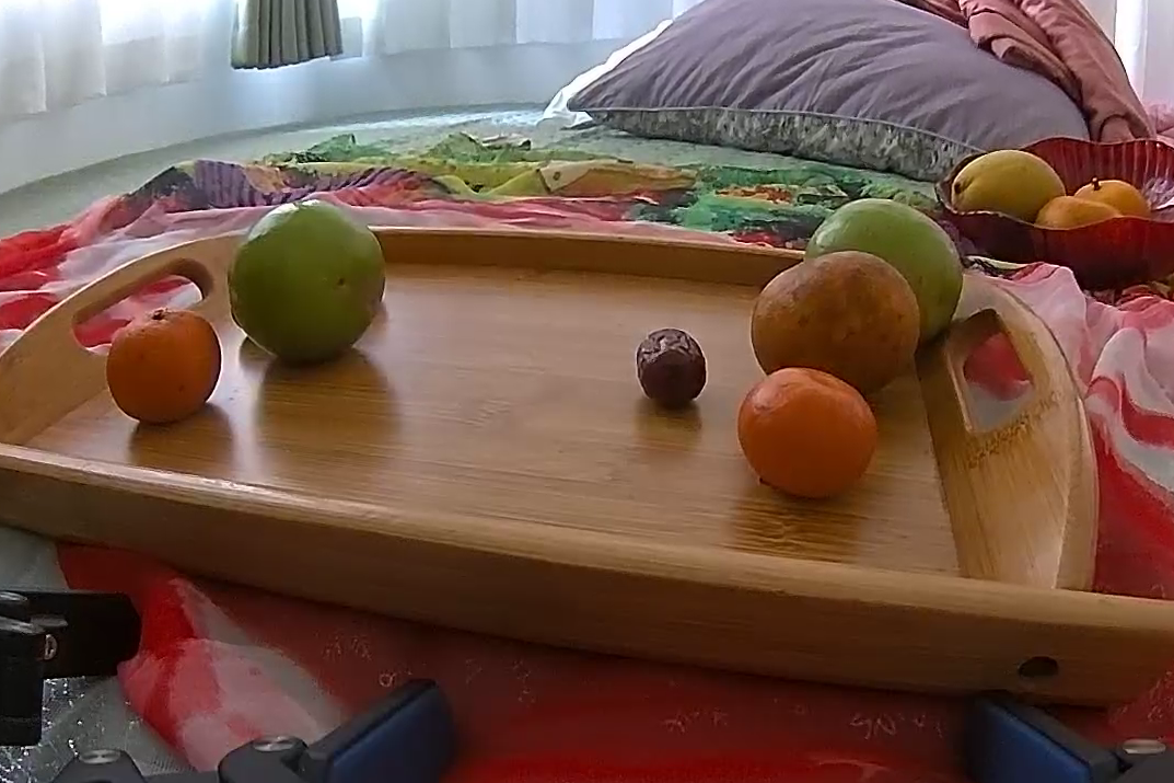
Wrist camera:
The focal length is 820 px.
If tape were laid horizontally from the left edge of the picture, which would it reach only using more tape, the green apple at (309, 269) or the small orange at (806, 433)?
the small orange
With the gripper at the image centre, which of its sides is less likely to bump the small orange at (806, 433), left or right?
left
